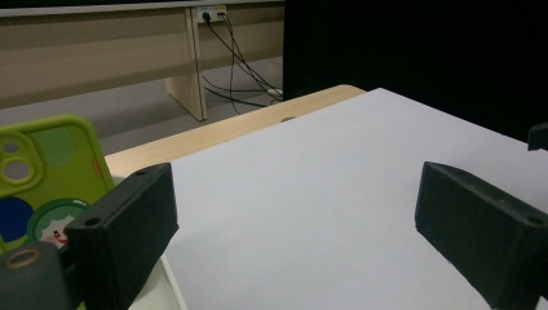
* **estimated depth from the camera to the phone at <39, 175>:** 18 centimetres
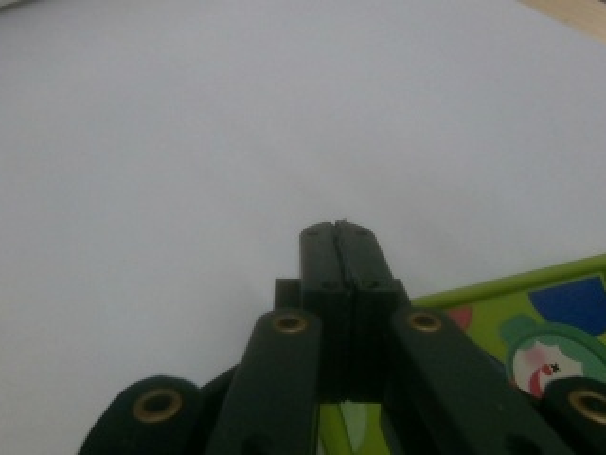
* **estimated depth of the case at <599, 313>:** 14 centimetres
